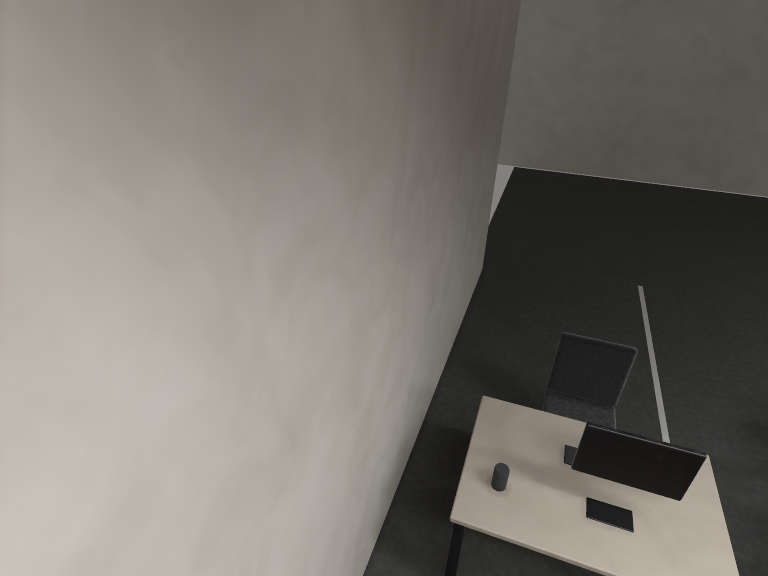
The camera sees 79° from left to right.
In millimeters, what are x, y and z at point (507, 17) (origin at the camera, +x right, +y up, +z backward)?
(1000, 2190, -3785)

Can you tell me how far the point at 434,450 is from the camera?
3.591 meters

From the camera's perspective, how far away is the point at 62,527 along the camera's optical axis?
0.709 metres

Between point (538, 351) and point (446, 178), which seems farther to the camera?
point (538, 351)

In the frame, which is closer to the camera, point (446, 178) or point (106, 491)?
point (106, 491)

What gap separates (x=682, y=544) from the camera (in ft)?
7.343

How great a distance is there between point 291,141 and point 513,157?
8982 millimetres

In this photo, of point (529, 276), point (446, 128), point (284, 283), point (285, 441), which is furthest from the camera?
point (529, 276)

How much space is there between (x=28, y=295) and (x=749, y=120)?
10011 mm

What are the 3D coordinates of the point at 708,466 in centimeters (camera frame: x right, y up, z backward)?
(181.0, -99.6, -260.8)

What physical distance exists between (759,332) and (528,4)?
6.299 m

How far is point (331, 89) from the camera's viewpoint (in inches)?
48.58

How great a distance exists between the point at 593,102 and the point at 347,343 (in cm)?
844.3

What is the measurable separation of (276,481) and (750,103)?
31.203 feet

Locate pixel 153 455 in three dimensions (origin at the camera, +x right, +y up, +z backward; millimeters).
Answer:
(-428, -311, -868)

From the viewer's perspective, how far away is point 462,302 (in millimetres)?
4714

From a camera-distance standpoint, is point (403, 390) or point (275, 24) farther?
point (403, 390)

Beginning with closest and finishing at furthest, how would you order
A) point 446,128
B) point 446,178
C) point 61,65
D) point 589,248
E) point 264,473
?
1. point 61,65
2. point 264,473
3. point 446,128
4. point 446,178
5. point 589,248

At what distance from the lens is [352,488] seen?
2.212 metres

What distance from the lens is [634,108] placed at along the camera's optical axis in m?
8.188

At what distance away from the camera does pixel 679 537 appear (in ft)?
7.437

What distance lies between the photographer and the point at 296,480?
5.062 ft

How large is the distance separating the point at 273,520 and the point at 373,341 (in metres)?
0.837
